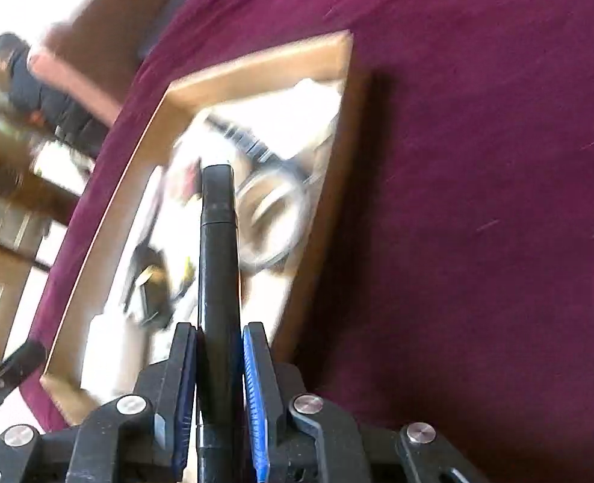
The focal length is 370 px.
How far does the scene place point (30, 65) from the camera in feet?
3.27

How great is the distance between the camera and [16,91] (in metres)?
1.13

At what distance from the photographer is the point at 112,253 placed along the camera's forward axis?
29.1 cm

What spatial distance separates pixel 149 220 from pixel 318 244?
17.8 cm

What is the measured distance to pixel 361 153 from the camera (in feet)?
0.70

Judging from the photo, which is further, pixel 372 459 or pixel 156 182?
pixel 156 182

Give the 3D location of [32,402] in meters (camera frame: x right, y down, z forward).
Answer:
(-0.268, 0.175, 0.291)

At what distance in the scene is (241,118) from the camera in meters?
0.28

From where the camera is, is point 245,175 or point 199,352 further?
point 245,175

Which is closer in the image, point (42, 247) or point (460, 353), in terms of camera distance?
point (460, 353)

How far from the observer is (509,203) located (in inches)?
6.12

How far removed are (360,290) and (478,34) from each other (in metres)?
0.18

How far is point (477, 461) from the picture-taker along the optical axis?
11.9 centimetres

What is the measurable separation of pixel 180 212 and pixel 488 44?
0.837ft

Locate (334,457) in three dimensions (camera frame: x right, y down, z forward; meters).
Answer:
(0.009, 0.042, 0.064)

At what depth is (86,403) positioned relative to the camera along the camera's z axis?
0.24 metres

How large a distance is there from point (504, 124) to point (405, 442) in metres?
0.17

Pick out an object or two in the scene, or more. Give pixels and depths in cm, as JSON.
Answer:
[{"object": "black marker", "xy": [217, 282], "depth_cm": 12.3}]
